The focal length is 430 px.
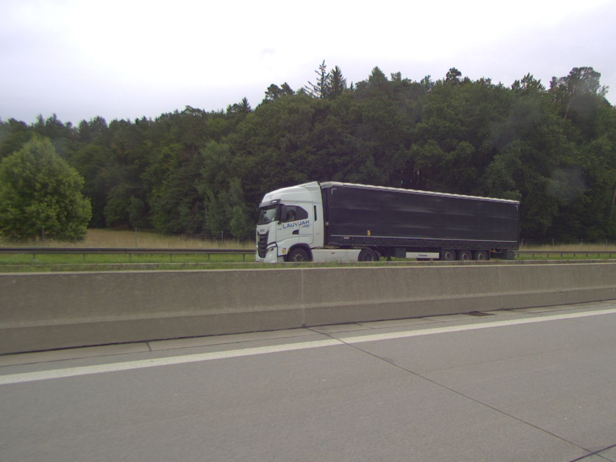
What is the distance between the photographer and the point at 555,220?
73374 millimetres

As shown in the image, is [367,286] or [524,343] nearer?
[524,343]

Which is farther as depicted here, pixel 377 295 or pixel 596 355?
pixel 377 295

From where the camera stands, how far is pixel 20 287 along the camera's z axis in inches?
232

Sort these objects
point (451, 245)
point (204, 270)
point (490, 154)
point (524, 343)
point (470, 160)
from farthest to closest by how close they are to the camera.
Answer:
1. point (470, 160)
2. point (490, 154)
3. point (451, 245)
4. point (204, 270)
5. point (524, 343)

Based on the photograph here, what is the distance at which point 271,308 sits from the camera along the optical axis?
7.21 metres

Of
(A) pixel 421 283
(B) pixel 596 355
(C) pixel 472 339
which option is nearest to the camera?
(B) pixel 596 355

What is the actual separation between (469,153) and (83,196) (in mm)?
55028

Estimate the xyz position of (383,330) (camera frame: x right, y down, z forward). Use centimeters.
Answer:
(121, 153, 670)

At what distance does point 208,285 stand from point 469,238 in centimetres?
2081

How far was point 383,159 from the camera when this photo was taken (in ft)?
232

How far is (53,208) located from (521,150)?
64.0 metres

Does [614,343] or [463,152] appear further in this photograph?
[463,152]

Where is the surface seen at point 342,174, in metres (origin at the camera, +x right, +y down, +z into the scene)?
(5.89, -8.92, 70.04)

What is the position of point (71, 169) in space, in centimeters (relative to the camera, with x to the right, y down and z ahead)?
(-1663, -415, 3191)

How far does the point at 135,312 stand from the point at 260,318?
73.1 inches

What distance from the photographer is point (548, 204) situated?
69.6 meters

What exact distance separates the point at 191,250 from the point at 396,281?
17.7 meters

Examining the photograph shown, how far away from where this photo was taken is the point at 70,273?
6.10 meters

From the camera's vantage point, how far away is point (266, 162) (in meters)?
78.7

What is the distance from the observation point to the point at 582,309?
8813 mm

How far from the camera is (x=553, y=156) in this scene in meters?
65.9

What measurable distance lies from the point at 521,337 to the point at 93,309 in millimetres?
6301
